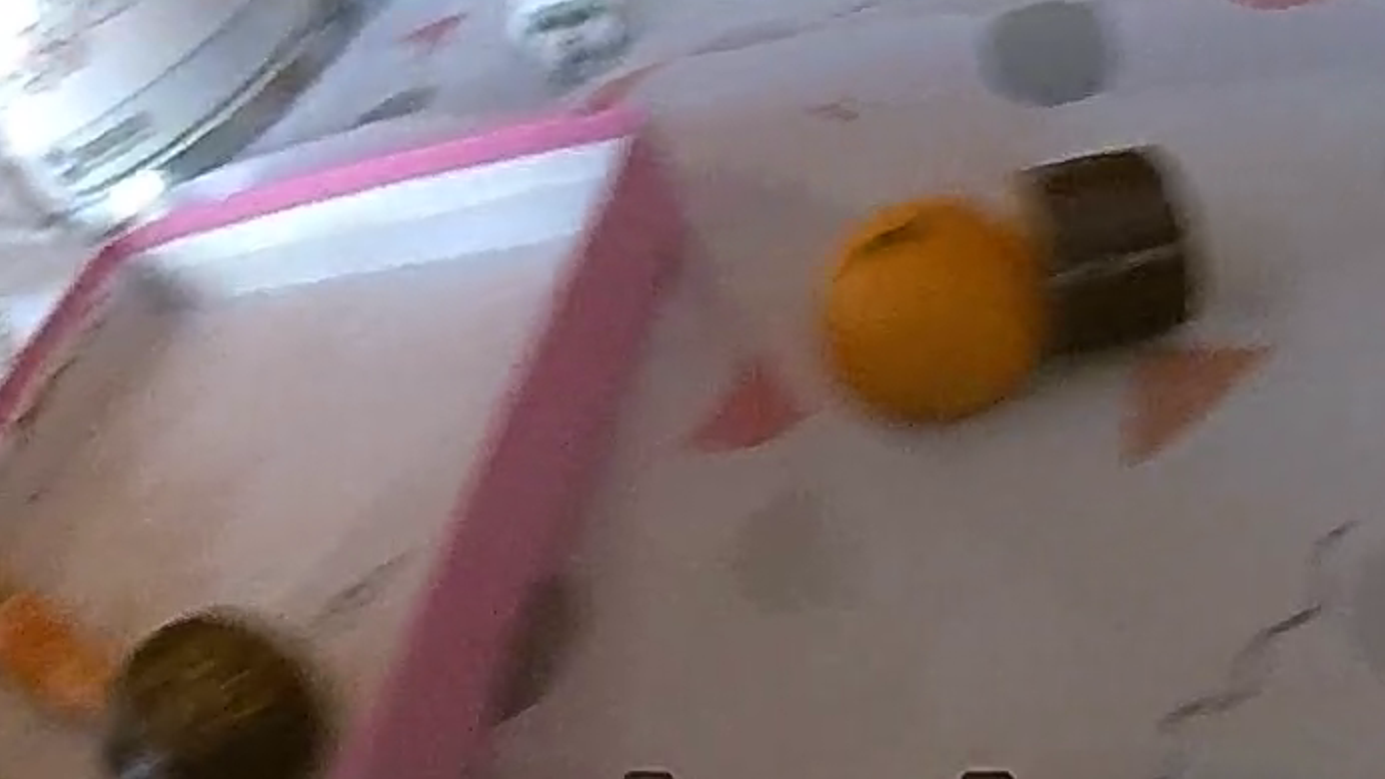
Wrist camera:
Operator: To make the centring error on the small yellow ball-shaped fruit at pixel (x=935, y=287) worse, should the camera be rotated left or right?
Robot: left
Operator: If I poke the small yellow ball-shaped fruit at pixel (x=935, y=287) on its left side, will it slide toward the centre of the photo?
Robot: no
